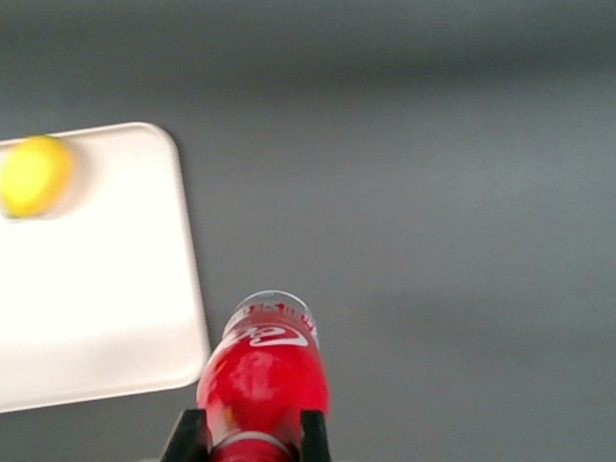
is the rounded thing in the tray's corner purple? No, it's yellow.
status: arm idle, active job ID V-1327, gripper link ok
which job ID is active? The active job ID is V-1327.
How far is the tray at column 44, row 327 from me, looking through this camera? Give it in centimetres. 49.5 cm
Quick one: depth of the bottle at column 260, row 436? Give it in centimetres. 13.5 cm
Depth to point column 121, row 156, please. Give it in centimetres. 49.7 cm
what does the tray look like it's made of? It looks like smooth plastic.
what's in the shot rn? A red bottle with white lettering at the gripper, next to a whitish tray holding a yellow rounded object, all on a dark grey surface.
